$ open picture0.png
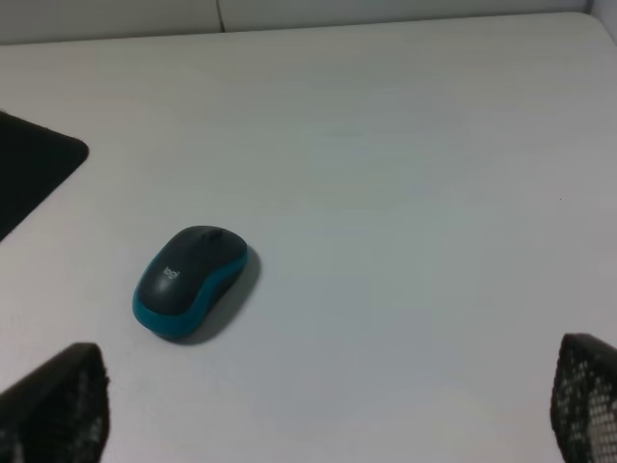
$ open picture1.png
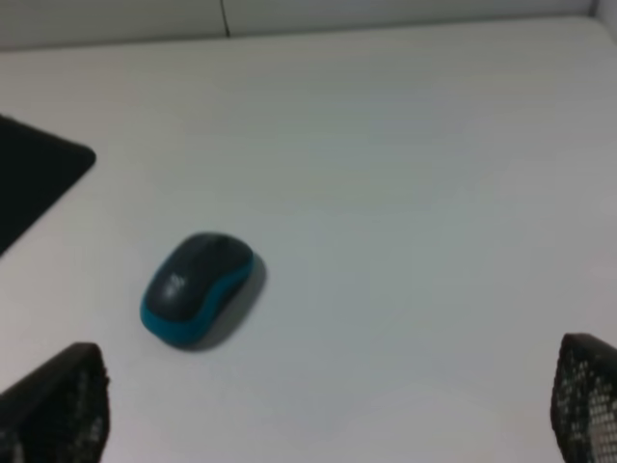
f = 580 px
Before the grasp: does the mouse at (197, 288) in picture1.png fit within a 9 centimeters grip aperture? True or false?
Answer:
True.
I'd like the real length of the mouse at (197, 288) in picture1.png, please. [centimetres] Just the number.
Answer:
9
